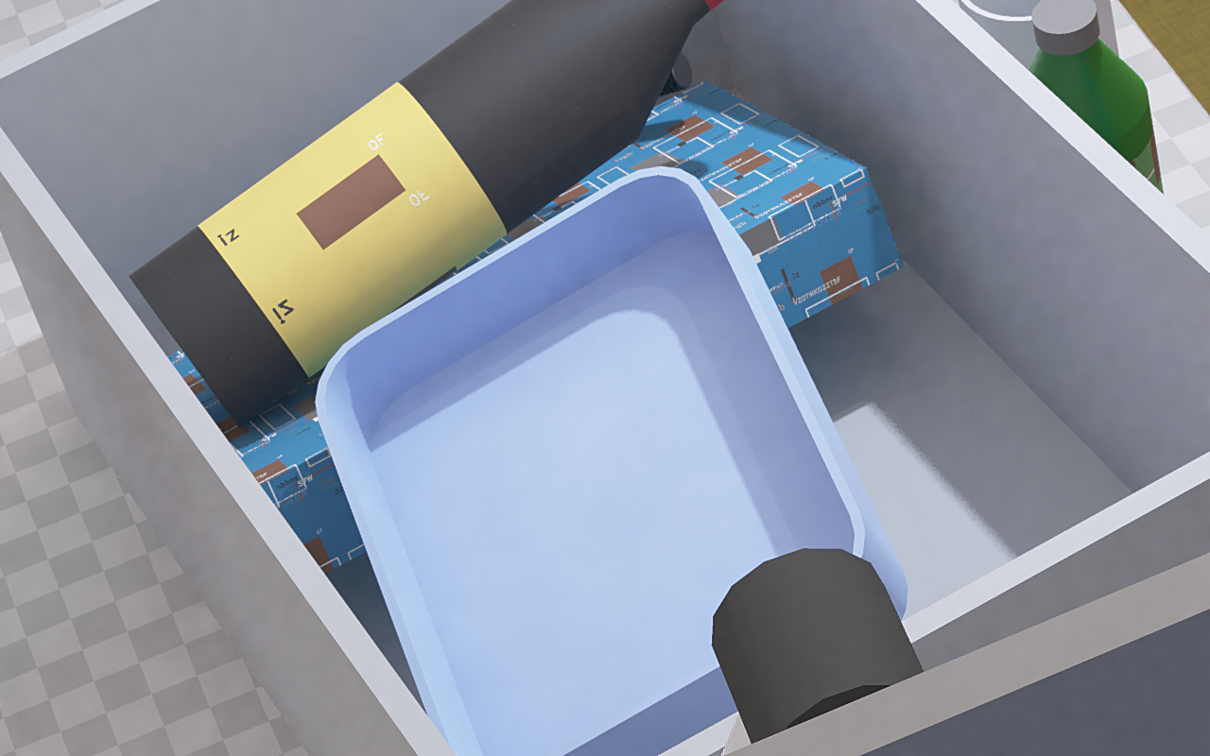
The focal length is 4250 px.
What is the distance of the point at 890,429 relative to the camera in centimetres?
204.2

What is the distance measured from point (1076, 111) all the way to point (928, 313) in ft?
0.558

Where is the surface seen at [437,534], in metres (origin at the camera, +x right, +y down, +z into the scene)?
(-0.075, 0.070, 1.894)

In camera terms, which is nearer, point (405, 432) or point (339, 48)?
point (405, 432)

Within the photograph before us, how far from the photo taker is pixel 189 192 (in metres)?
2.116

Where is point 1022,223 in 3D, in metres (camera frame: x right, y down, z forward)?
(0.190, -0.071, 1.939)

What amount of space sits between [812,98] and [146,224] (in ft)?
1.113

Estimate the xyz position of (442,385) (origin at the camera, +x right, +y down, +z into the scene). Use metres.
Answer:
(-0.074, 0.003, 1.940)

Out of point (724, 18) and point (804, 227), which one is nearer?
point (804, 227)

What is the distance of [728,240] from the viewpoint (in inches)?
72.90

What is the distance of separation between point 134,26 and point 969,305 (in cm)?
42.6

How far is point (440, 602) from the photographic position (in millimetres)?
1873

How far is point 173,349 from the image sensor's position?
2.167 metres

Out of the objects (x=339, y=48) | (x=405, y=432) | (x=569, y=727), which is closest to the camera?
(x=569, y=727)

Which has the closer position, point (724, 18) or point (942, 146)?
point (942, 146)

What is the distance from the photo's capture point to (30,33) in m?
2.418

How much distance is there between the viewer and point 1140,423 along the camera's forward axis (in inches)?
75.73

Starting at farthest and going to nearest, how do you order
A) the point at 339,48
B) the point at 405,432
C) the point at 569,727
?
the point at 339,48 → the point at 405,432 → the point at 569,727

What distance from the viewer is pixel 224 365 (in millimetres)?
1950

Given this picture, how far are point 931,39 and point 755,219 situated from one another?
13.0 centimetres

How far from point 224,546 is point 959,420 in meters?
0.375

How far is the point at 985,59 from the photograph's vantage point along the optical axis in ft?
6.185

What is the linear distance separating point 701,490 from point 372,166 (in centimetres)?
23.8
